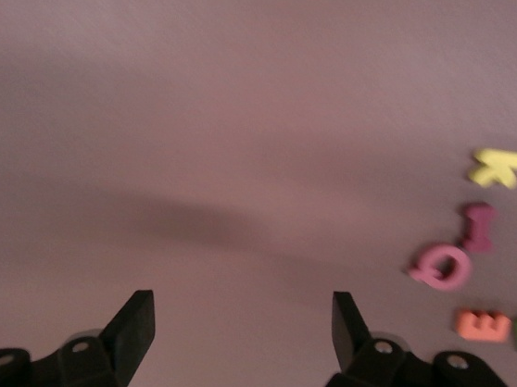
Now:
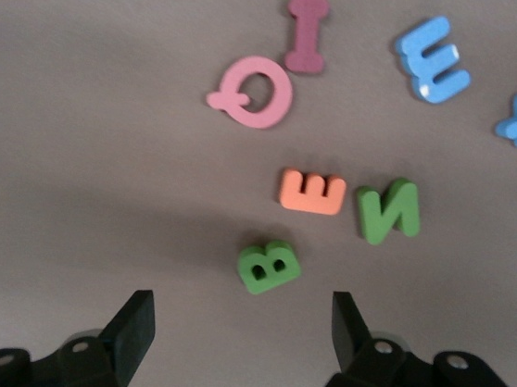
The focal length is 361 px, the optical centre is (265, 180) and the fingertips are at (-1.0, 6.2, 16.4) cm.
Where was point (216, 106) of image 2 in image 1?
[416, 277]
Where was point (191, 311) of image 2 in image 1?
out of view
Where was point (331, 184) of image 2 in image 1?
[497, 320]
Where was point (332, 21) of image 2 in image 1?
[499, 220]
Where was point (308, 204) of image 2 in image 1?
[482, 335]
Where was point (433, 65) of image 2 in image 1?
out of view
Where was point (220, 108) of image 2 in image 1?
[419, 279]
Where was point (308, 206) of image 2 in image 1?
[482, 337]
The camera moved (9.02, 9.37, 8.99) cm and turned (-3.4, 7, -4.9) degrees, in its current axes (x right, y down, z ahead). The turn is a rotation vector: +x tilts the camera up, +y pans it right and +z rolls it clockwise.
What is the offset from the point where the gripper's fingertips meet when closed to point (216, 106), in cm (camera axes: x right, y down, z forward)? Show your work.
In image 1: (416, 277)
Lens distortion: small
Corrected for the turn = (416, 277) rotated by (3.4, -7, 4.9) degrees = (357, 261)
Shift in y = 261 - 106 = 155 px
Pixels from centre = 261 - 180 = 81 px
Depth = (focal length · move down - pixels from centre · move ahead) / shift = (361 · 9.37 - 81 · 8.99) / 155 = (3382.57 - 728.19) / 155 = 2654.38 / 155 = 17.1 cm
Right of the camera = (x - centre x) · depth / focal length = (216 - 265) · 17.1 / 361 = -2.3 cm
Down from the camera = (y - centre y) · depth / focal length = (106 - 180) · 17.1 / 361 = -3.5 cm
Offset = (right, down, depth) - fingertips = (-2.3, -3.5, 17.1) - (-1.0, 6.2, 16.4) = (-1.3, -9.7, 0.7) cm
Between the fingers? no
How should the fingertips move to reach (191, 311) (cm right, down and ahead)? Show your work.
In image 1: out of view, so can't triangulate
Depth by eye ≈ 20.9 cm
Right of the camera = (x - centre x) · depth / focal length = (191 - 265) · 20.9 / 361 = -4.3 cm
Down from the camera = (y - centre y) · depth / focal length = (311 - 180) · 20.9 / 361 = 7.6 cm
Offset = (right, down, depth) - fingertips = (-4.3, 7.6, 20.9) - (-1.0, 6.2, 16.4) = (-3.3, 1.4, 4.5) cm
Between the fingers? no
